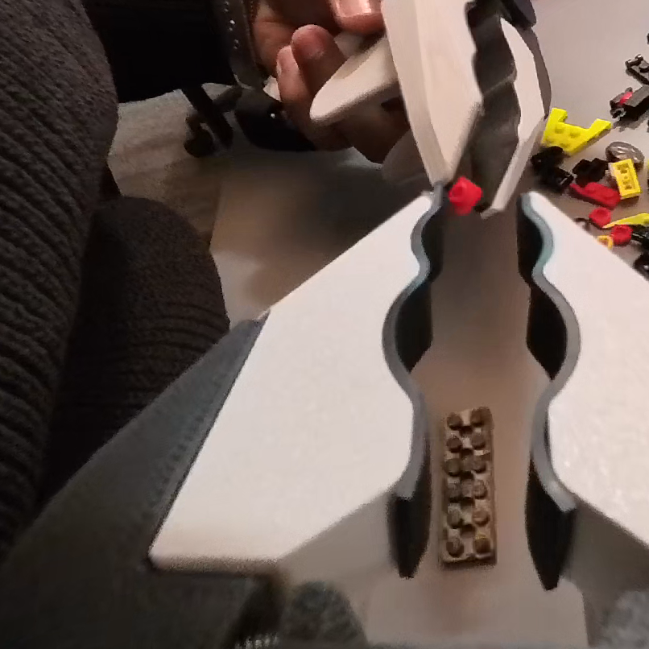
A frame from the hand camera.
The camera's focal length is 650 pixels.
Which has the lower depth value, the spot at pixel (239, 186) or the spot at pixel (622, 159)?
the spot at pixel (622, 159)
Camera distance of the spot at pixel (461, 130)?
roughly 15.6 centimeters
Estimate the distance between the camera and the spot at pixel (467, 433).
roughly 21.4 centimeters
